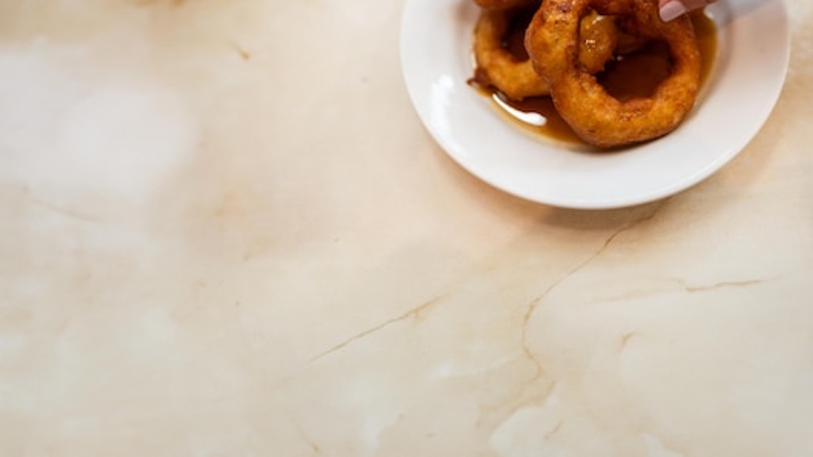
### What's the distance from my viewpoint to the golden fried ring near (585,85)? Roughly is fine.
0.60m

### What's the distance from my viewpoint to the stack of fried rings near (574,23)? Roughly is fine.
0.60m

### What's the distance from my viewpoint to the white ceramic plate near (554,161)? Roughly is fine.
0.60m

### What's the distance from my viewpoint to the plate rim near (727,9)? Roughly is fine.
0.62m

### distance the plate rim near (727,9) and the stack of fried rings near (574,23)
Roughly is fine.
0.09m

